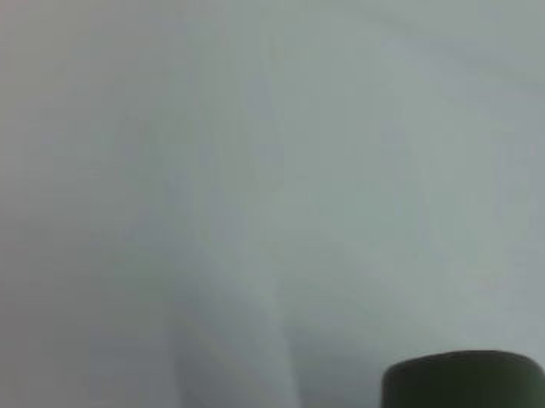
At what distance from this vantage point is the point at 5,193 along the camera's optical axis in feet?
0.708

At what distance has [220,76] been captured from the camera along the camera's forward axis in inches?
11.55

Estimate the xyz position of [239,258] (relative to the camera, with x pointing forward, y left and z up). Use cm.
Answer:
(25.9, 0.9, -1.5)

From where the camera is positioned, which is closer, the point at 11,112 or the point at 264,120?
the point at 11,112

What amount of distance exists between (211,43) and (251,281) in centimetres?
8.5

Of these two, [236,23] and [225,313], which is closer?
[225,313]

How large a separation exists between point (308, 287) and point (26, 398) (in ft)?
0.335

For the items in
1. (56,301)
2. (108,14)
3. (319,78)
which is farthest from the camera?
(319,78)

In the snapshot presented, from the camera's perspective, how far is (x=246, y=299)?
0.253 meters

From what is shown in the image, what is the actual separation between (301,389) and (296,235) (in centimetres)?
5.1

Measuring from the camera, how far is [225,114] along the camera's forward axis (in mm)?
285

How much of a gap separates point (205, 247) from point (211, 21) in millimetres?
88

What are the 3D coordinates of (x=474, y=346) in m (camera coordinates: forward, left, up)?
(0.318, -0.069, -0.049)

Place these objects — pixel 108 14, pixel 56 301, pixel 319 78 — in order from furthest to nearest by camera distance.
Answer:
pixel 319 78 > pixel 108 14 > pixel 56 301

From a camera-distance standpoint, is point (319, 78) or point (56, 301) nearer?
point (56, 301)

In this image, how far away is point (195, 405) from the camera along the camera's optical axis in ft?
0.733

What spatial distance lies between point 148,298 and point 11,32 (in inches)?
3.07

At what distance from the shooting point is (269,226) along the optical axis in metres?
0.274

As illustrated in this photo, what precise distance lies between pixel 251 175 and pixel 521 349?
129mm

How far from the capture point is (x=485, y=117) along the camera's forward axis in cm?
40.9

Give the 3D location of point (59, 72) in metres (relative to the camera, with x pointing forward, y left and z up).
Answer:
(0.246, 0.056, 0.035)

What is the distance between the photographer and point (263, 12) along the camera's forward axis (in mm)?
327

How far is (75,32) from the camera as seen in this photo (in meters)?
0.257
